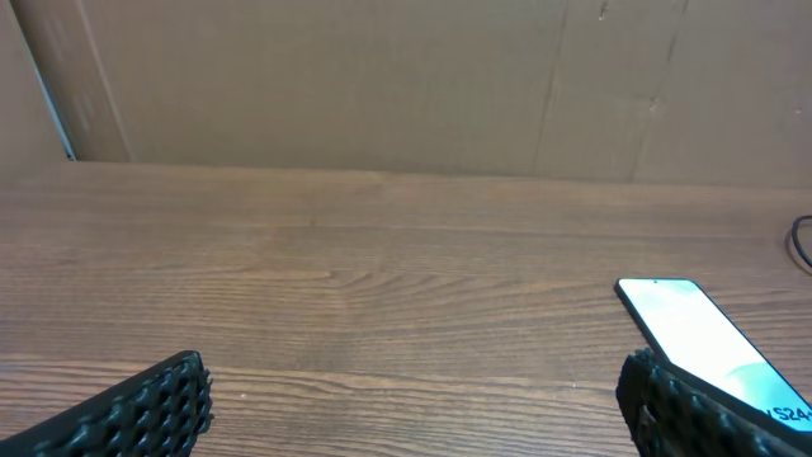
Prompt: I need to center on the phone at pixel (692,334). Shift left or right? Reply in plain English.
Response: The side of the gripper that the phone at pixel (692,334) is on is the right.

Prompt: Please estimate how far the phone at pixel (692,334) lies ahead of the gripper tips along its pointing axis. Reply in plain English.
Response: Only counting the approach direction, the phone at pixel (692,334) is forward of the fingertip plane by 18.3 cm.

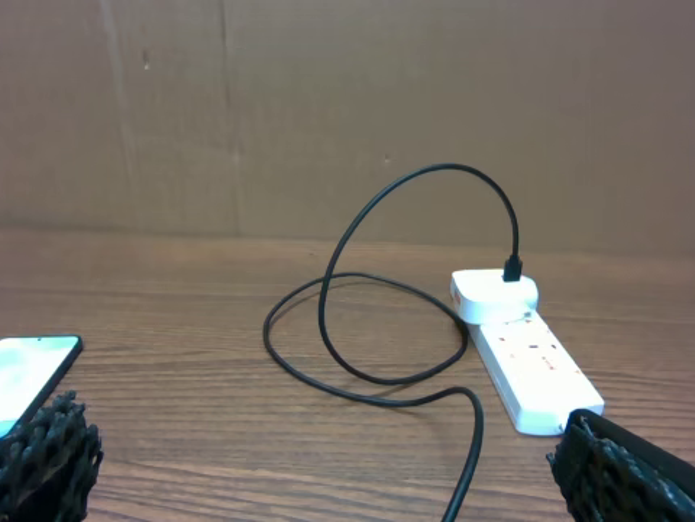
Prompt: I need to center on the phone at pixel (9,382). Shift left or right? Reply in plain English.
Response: The side of the gripper that the phone at pixel (9,382) is on is the left.

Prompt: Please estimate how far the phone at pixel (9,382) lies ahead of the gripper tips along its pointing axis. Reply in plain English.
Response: Only counting the approach direction, the phone at pixel (9,382) is forward of the fingertip plane by 21.7 cm.

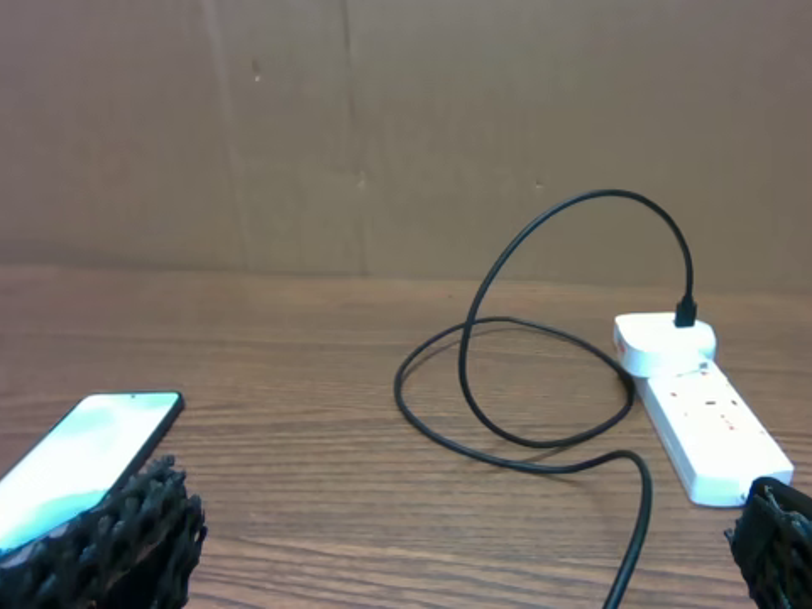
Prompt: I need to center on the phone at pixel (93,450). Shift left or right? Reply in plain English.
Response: The side of the gripper that the phone at pixel (93,450) is on is the left.

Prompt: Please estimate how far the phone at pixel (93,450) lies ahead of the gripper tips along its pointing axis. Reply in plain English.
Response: Only counting the approach direction, the phone at pixel (93,450) is forward of the fingertip plane by 21.2 cm.

